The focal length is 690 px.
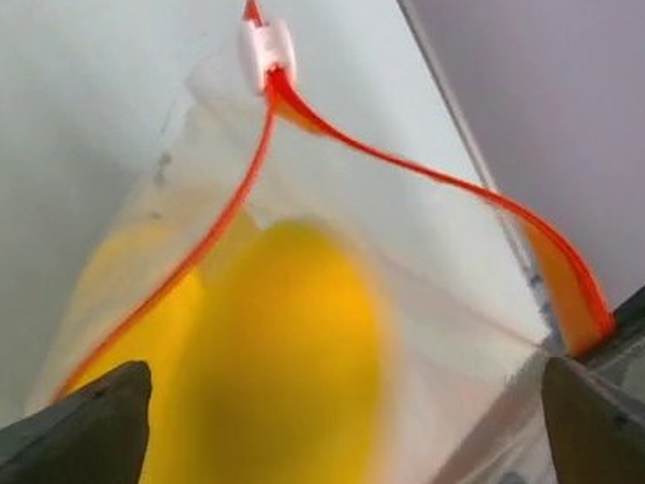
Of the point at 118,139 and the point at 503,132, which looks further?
the point at 503,132

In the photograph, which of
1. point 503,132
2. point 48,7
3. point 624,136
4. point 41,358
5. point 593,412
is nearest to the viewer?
point 593,412

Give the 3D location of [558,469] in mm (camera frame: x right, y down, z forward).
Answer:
(47, 45, 134)

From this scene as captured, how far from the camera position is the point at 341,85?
50.9 cm

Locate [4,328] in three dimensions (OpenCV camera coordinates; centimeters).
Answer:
(-14.8, 4.0, 32.2)

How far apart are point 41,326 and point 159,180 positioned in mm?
105

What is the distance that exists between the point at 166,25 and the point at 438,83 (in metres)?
0.278

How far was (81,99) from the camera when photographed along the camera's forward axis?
375mm

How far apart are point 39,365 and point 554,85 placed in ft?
1.487

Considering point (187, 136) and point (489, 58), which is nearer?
point (187, 136)

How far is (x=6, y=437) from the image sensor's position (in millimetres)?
99

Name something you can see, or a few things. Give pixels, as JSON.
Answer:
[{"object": "blurred yellow lemon", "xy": [260, 463]}]

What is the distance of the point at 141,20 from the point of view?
0.410 m

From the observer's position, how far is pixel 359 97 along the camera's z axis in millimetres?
517

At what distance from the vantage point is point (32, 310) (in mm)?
333

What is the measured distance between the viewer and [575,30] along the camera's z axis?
545mm

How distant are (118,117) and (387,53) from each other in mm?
244

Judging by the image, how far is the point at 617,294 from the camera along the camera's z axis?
0.629m
